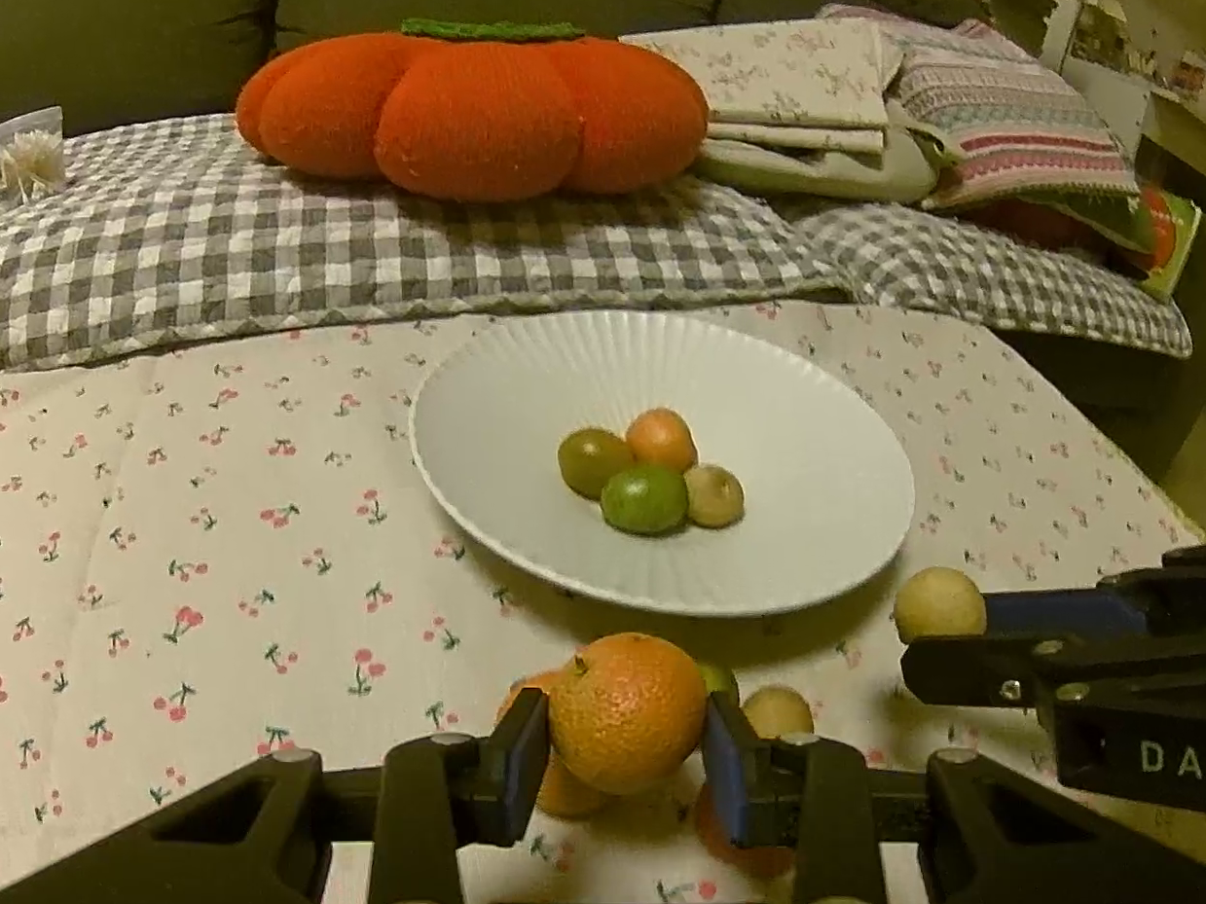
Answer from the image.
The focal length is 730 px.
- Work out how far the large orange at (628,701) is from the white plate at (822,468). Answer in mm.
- 212 millimetres
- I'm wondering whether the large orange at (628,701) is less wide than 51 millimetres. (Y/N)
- Y
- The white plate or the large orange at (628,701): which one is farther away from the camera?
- the white plate
